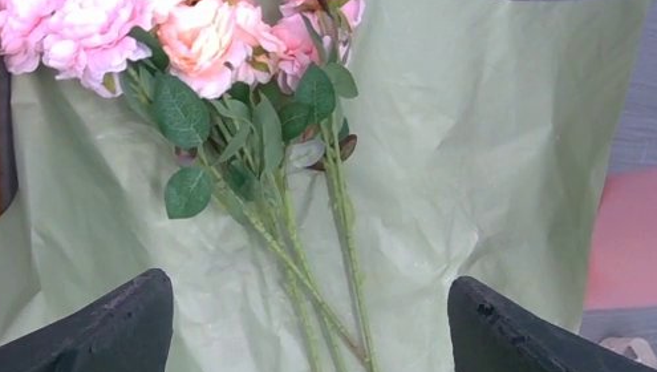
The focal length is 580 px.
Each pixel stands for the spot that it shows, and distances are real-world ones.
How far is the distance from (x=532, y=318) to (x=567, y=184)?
42.5cm

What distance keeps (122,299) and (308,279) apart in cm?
35.0

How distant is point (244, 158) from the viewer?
0.43 m

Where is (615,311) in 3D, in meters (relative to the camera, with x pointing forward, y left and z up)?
(0.612, -0.307, -0.135)

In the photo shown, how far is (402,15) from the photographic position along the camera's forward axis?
55.5 centimetres

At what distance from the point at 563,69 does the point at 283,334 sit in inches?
13.49

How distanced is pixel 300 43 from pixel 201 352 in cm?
25.0

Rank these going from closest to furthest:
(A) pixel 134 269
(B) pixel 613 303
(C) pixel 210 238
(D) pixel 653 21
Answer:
(A) pixel 134 269
(C) pixel 210 238
(B) pixel 613 303
(D) pixel 653 21

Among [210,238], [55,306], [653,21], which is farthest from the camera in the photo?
[653,21]

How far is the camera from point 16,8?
1.205ft

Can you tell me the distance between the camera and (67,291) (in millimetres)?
312

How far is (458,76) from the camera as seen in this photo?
55.7 centimetres

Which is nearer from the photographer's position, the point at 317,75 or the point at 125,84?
the point at 125,84

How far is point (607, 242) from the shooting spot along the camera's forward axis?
0.46 m

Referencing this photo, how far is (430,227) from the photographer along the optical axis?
0.53 m

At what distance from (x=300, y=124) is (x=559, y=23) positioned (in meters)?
0.27

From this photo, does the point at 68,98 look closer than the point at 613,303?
Yes

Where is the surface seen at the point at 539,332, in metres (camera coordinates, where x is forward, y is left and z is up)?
(0.098, -0.036, -0.025)

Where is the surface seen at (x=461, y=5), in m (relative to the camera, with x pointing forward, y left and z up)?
(0.574, -0.130, 0.176)

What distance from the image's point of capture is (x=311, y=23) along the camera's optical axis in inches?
18.26

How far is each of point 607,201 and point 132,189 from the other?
1.227ft

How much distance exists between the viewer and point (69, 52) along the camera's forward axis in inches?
14.03

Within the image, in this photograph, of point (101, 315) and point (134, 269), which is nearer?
point (101, 315)
